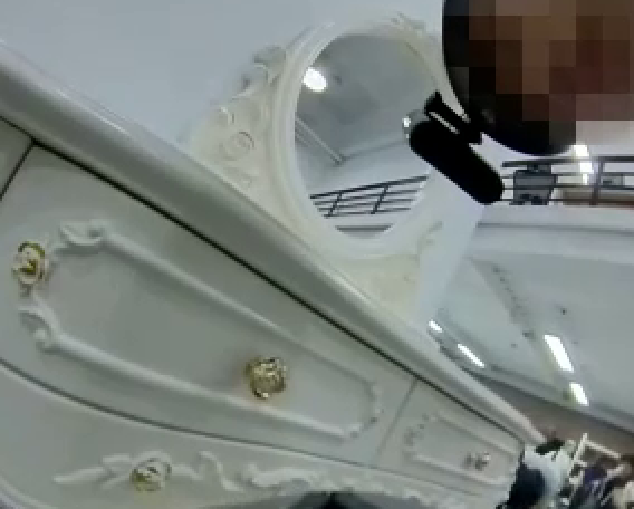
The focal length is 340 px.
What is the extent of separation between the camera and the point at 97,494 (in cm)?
15.5

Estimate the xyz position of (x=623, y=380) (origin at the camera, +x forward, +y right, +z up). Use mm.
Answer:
(3502, 4336, -1541)

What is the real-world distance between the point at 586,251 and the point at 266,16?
2.802 metres

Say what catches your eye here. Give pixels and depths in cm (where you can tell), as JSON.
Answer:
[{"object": "oval mirror", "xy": [358, 155]}, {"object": "table", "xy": [155, 335], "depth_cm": 18.0}]

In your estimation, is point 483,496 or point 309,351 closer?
point 309,351

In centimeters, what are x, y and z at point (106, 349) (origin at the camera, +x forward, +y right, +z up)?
(16.5, -11.9, -4.9)

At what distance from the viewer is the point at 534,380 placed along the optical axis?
190.23 inches

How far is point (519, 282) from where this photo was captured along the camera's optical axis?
352.0 centimetres

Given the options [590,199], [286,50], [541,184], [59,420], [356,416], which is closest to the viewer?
[59,420]

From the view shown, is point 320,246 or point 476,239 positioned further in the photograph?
point 476,239

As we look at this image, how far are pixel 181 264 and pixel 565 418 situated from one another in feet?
21.519

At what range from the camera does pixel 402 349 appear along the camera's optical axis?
12.12 inches

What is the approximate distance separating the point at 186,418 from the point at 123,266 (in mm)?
107

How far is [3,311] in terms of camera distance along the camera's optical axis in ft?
0.464

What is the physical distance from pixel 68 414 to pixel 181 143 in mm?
496

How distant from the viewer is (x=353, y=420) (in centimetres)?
30.1

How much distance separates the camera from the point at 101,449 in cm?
16.1

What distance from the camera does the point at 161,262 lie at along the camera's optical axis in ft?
0.593
